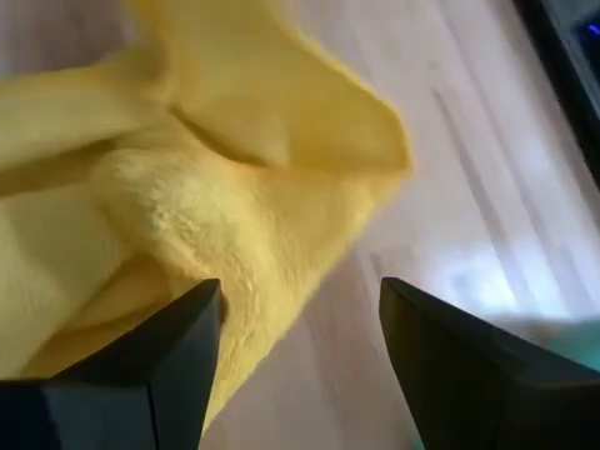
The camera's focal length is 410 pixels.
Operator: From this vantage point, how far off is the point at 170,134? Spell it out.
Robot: one hundred fifty-three millimetres
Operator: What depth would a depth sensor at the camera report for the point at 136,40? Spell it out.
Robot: one hundred sixty-nine millimetres
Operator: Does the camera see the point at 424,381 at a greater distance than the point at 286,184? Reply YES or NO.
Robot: NO
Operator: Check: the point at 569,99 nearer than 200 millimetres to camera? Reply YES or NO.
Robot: NO
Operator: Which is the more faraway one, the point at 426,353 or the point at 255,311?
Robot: the point at 255,311
